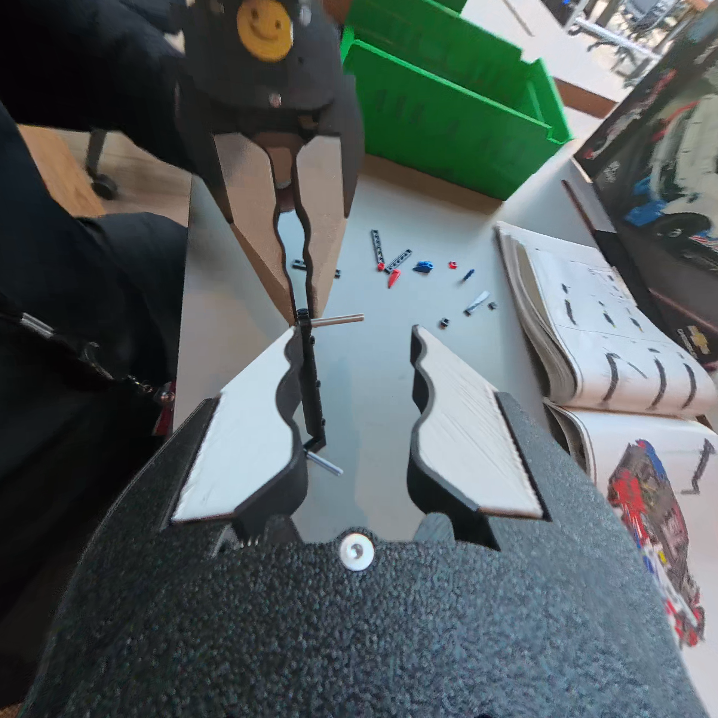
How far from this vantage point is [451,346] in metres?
0.314

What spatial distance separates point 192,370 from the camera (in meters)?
0.231

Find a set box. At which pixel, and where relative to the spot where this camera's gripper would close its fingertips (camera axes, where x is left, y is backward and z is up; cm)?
(668, 155), offset (-46.8, -30.2, 29.3)

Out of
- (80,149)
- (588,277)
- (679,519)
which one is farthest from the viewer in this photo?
(80,149)

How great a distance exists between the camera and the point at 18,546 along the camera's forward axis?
18.7cm

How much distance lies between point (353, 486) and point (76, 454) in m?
0.193

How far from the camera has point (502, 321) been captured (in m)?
0.351

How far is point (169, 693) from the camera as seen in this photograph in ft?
0.124

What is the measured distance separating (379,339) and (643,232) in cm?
50.9

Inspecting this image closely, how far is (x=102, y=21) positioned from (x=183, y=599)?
37.3cm

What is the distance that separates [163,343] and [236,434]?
31.1cm

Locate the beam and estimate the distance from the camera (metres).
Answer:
(312, 380), 0.174 metres

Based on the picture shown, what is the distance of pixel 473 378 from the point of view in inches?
3.95

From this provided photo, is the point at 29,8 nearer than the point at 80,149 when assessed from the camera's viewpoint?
Yes

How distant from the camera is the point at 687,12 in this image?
2.767 meters

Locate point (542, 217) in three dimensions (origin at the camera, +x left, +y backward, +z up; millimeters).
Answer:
(-286, -471, 221)

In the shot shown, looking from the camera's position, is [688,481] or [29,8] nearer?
[29,8]

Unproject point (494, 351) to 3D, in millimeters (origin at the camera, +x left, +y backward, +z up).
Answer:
(-147, -328, 8)

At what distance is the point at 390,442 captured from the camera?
253 millimetres

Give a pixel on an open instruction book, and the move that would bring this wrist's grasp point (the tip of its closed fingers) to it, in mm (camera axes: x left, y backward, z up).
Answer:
(590, 322), offset (-269, -197, 28)
